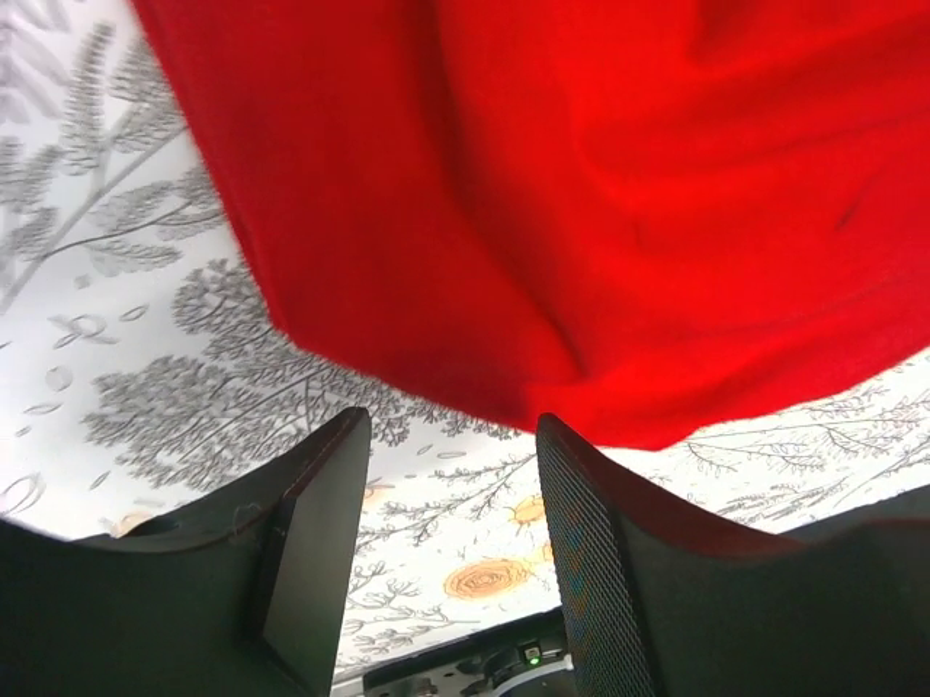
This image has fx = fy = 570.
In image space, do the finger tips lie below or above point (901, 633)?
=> Above
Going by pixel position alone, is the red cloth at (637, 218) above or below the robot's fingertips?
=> Above
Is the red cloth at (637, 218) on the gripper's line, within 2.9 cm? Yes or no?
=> No
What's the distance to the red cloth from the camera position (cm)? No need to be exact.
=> ~13 cm
